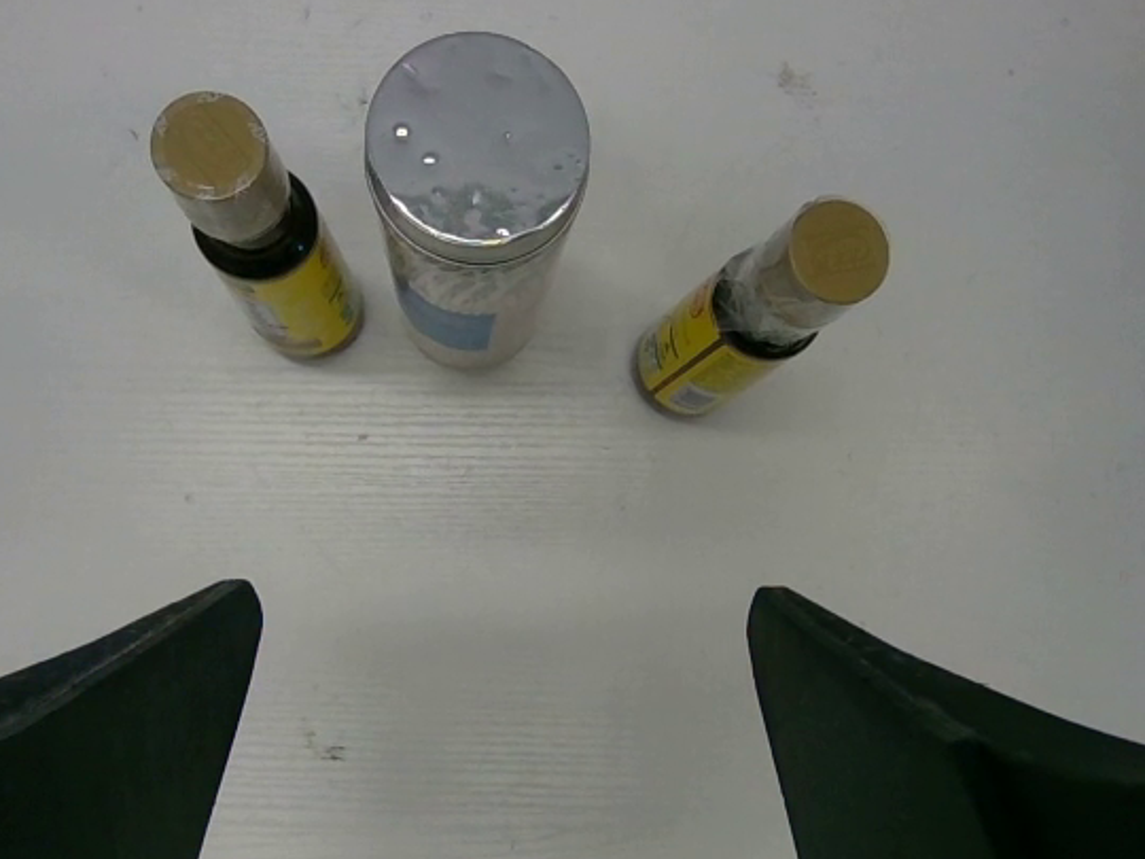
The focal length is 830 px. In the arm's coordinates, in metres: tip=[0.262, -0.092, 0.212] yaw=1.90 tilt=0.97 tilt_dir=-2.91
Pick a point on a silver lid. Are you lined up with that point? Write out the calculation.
Silver lid: at (473, 130)
Spot straight below the gripper: (460, 585)
Gap right in the picture ≈ -0.003 m
Gap up in the picture ≈ 0.114 m
Picture right, in the arm's axes = (cos(yaw), sin(yaw)) = (cos(1.90), sin(1.90)) = (-0.323, 0.946)
Picture up, in the arm's axes = (-sin(yaw), cos(yaw)) = (-0.946, -0.323)
Move = gap right · picture right + gap up · picture up = -0.003 · (-0.323, 0.946) + 0.114 · (-0.946, -0.323) = (-0.107, -0.040) m
New position = tip + move = (0.262, -0.092) + (-0.107, -0.040) = (0.155, -0.132) m
Distance to move = √((-0.107)² + (-0.040)²) = 0.114 m
Lined up (within 0.02 m)? 0.114 ≥ 0.02, so no
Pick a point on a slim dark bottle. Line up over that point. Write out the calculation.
Slim dark bottle: at (261, 232)
Spot straight below the gripper: (460, 585)
Gap right in the picture ≈ -0.058 m
Gap up in the picture ≈ 0.095 m
Picture right, in the arm's axes = (cos(yaw), sin(yaw)) = (cos(1.90), sin(1.90)) = (-0.323, 0.946)
Picture up, in the arm's axes = (-sin(yaw), cos(yaw)) = (-0.946, -0.323)
Move = gap right · picture right + gap up · picture up = -0.058 · (-0.323, 0.946) + 0.095 · (-0.946, -0.323) = (-0.071, -0.086) m
New position = tip + move = (0.262, -0.092) + (-0.071, -0.086) = (0.191, -0.178) m
Distance to move = √((-0.071)² + (-0.086)²) = 0.112 m
Lined up to begin with (within 0.02 m)? 0.112 ≥ 0.02, so no
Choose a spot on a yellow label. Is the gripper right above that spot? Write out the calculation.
Yellow label: at (692, 370)
Spot straight below the gripper: (460, 585)
Gap right in the picture ≈ 0.079 m
Gap up in the picture ≈ 0.077 m
Picture right, in the arm's axes = (cos(yaw), sin(yaw)) = (cos(1.90), sin(1.90)) = (-0.323, 0.946)
Picture up, in the arm's axes = (-sin(yaw), cos(yaw)) = (-0.946, -0.323)
Move = gap right · picture right + gap up · picture up = 0.079 · (-0.323, 0.946) + 0.077 · (-0.946, -0.323) = (-0.098, 0.050) m
New position = tip + move = (0.262, -0.092) + (-0.098, 0.050) = (0.164, -0.042) m
Distance to move = √((-0.098)² + 0.050²) = 0.110 m
Lined up (within 0.02 m)? 0.110 ≥ 0.02, so no
